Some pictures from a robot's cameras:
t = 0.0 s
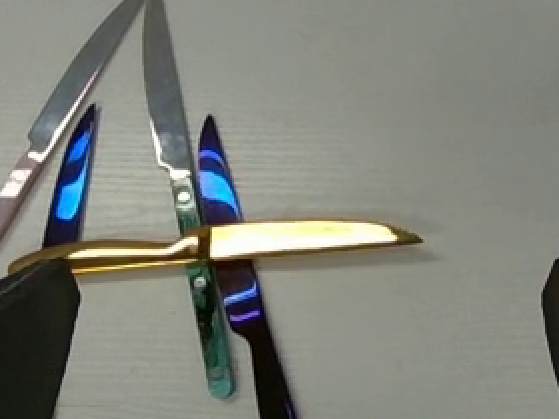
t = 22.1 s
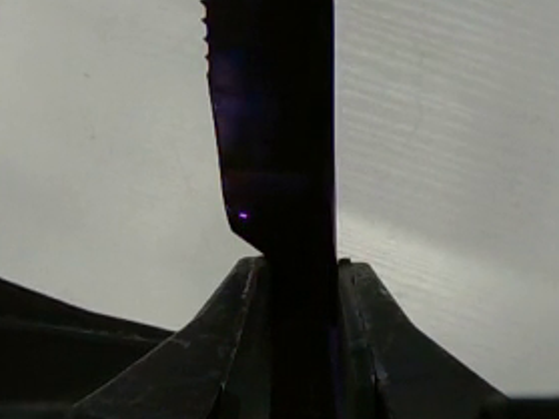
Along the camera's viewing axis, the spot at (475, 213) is 28 centimeters out.
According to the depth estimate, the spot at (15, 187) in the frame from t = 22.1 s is 36 centimeters from the camera.
